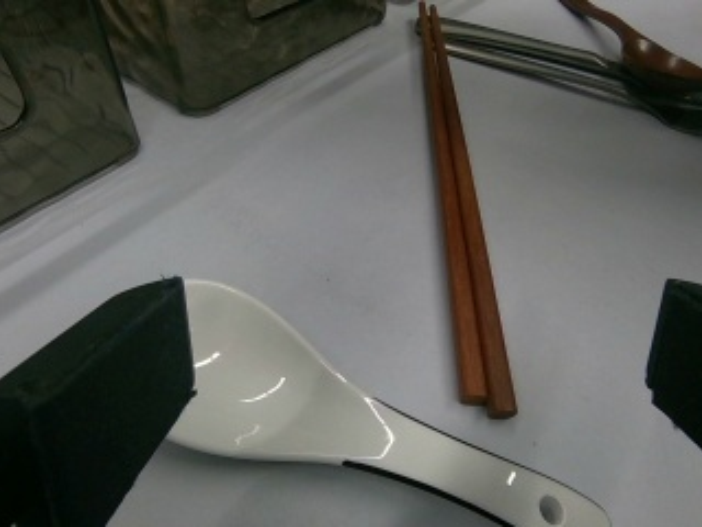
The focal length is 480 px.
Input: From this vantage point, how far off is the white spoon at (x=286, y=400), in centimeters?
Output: Around 12.6 centimeters.
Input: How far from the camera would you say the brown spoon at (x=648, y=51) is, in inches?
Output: Around 10.0 inches.
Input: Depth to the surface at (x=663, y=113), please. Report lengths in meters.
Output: Around 0.244 meters.
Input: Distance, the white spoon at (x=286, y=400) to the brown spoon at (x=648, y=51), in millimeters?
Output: Around 271 millimeters.
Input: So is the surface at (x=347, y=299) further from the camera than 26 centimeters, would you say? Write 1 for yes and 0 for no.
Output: 0
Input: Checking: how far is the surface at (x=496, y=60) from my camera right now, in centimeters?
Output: Around 26.4 centimeters.
